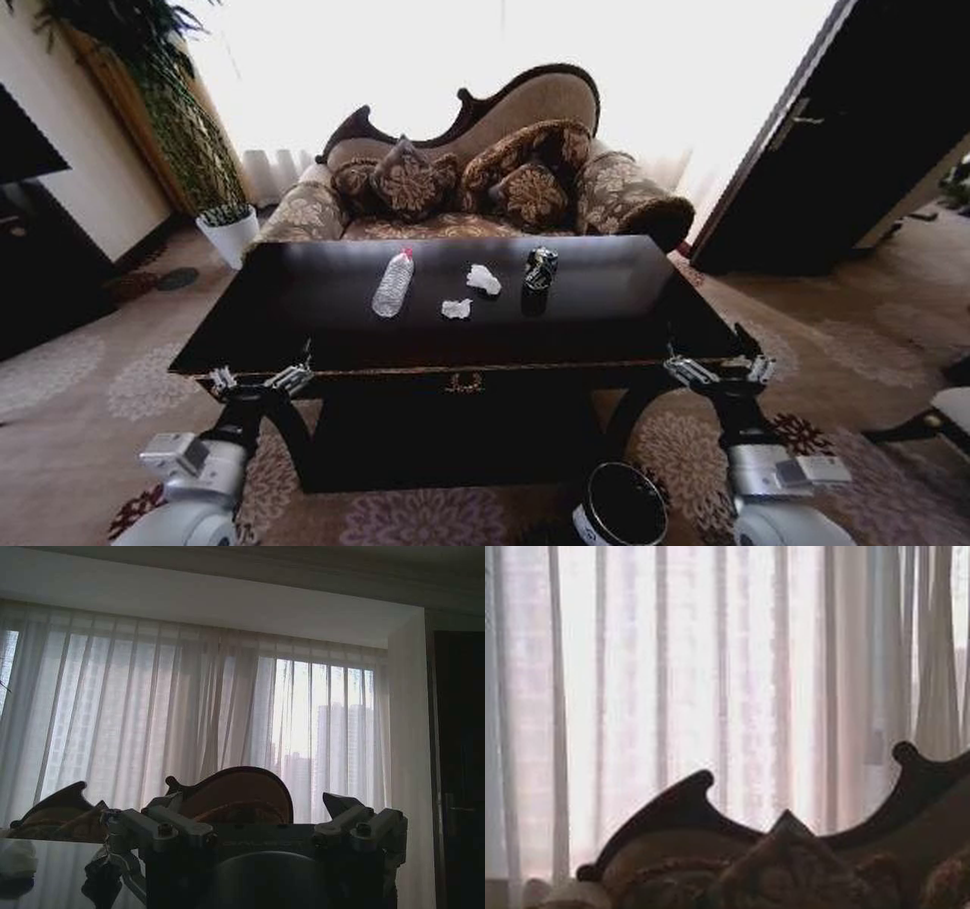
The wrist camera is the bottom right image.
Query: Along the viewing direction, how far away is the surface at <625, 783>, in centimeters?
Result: roughly 255.5 centimeters
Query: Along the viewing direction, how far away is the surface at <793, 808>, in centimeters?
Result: roughly 250.7 centimeters
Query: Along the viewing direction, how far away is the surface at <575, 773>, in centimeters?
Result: roughly 255.6 centimeters
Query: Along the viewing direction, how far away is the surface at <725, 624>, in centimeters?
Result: roughly 256.8 centimeters
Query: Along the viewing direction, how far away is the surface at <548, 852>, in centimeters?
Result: roughly 254.4 centimeters
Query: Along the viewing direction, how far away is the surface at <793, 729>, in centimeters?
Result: roughly 255.4 centimeters
